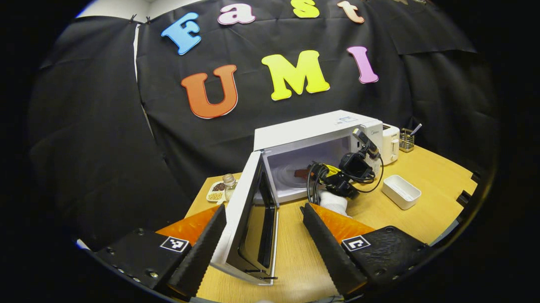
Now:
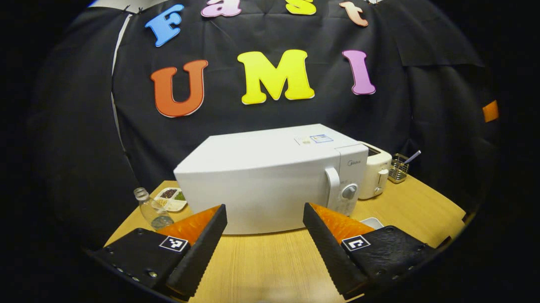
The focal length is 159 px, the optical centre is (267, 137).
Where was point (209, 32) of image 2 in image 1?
[230, 38]
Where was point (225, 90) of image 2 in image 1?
[255, 90]
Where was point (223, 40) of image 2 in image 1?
[245, 45]
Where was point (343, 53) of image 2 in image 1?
[348, 49]
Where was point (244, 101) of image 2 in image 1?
[273, 98]
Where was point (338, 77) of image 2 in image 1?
[347, 70]
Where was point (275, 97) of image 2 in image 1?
[299, 92]
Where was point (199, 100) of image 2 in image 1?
[233, 101]
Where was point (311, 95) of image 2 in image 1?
[328, 87]
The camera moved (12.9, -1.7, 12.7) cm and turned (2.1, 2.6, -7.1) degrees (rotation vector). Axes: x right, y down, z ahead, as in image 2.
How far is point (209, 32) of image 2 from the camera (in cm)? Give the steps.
Same point in image 1: (230, 38)
Lens distortion: too large to triangulate
Depth by eye ≈ 59.5 cm
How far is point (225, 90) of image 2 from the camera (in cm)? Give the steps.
Same point in image 1: (255, 90)
Lens distortion: too large to triangulate
Depth by eye ≈ 67.2 cm
